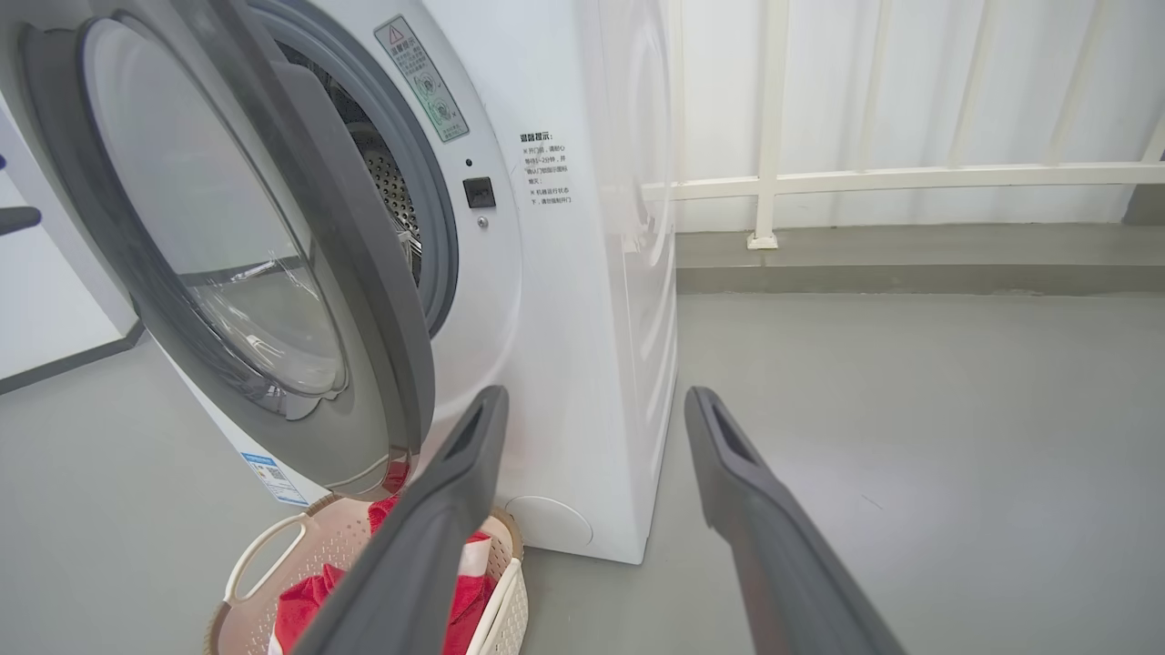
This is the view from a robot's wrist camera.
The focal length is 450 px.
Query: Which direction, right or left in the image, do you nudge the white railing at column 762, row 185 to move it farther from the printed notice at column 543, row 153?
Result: right
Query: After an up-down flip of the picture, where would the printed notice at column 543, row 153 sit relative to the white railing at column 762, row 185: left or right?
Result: left
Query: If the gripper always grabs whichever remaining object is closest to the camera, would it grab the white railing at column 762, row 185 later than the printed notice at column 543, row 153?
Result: yes
